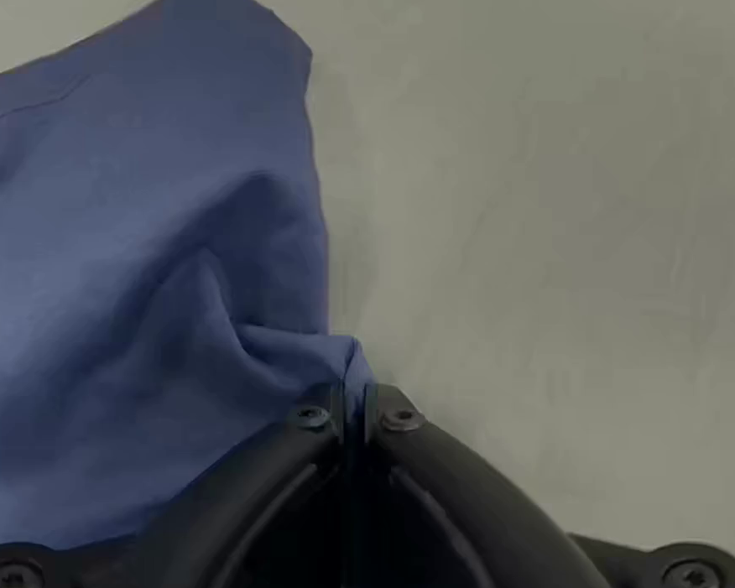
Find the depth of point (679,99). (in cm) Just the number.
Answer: 15.8
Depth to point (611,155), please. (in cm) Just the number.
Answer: 14.7
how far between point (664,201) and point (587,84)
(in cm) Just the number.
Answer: 5.2
